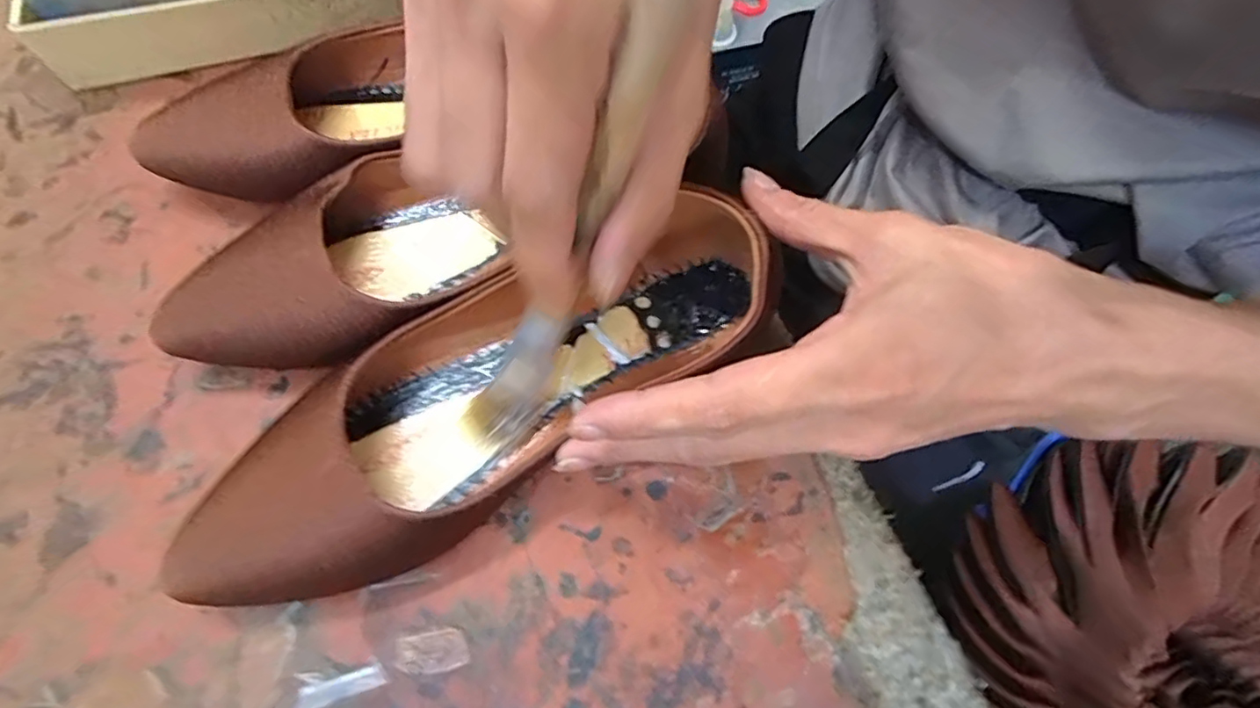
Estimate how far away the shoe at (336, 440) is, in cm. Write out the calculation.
Opposite edges: (173, 599), (751, 215)
Physical size parallel to the image plane ≈ 26.7 cm
Apparent size = sqrt((751 - 173)^2 + (599 - 215)^2) = 694 px
Focal length ≈ 600 px
Distance = focal length * physical size / apparent size = 600 * 26.7 / 694 = 23.1 cm
